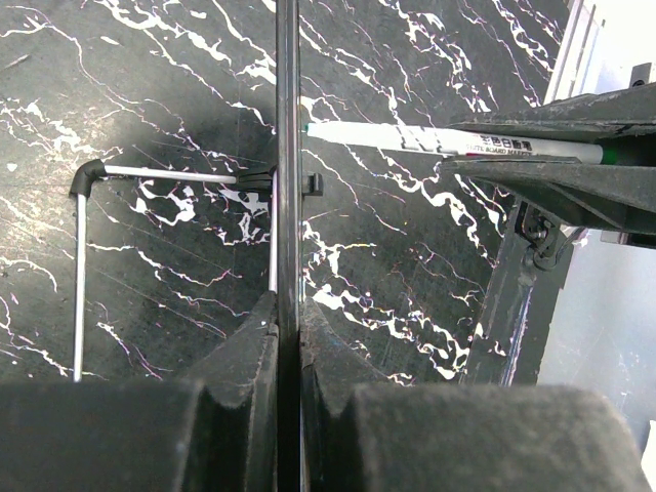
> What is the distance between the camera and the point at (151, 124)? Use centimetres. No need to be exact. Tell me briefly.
In camera coordinates, the point at (151, 124) has a depth of 29 cm.
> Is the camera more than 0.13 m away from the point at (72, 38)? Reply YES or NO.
YES.
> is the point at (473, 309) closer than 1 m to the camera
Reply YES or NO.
YES.
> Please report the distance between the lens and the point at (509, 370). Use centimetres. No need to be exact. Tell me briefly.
Measured from the camera, the point at (509, 370) is 49 cm away.
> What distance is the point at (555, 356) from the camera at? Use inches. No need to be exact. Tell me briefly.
The distance between the lens and the point at (555, 356) is 22 in.
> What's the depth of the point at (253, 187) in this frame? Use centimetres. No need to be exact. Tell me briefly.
Relative to the camera, the point at (253, 187) sits at a depth of 33 cm.
